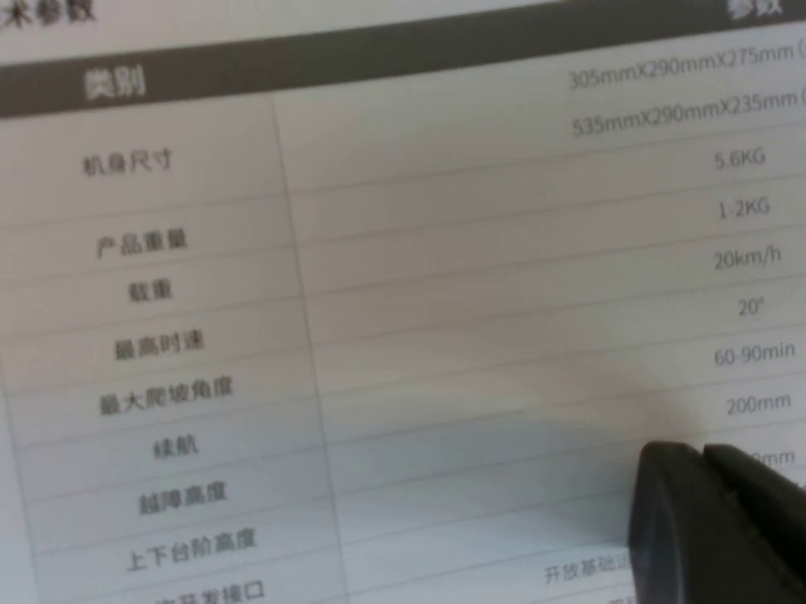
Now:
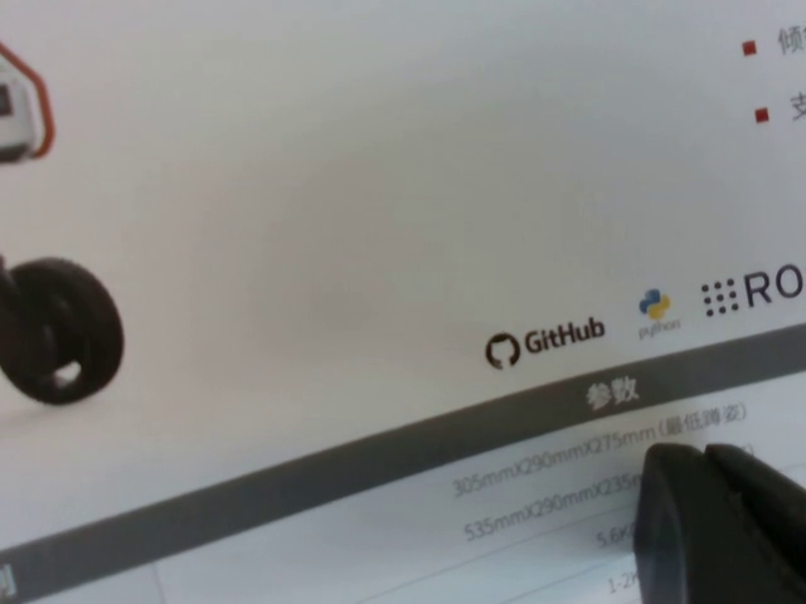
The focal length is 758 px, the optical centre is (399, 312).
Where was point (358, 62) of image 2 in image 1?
out of view
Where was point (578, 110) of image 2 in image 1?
out of view
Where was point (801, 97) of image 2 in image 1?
out of view
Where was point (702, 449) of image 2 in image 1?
on the gripper
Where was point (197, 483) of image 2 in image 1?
[372, 24]
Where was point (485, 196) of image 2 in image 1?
out of view
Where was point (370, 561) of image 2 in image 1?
[514, 127]
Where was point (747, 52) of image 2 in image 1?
out of view
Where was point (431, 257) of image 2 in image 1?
out of view
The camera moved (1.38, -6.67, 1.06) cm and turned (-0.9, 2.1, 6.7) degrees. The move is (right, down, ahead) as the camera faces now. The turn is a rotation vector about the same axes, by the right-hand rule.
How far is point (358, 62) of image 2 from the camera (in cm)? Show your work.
In image 1: out of view, so can't triangulate
Depth ~ 10.3 cm
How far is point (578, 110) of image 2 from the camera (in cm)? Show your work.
In image 1: out of view, so can't triangulate
Depth ~ 10.9 cm
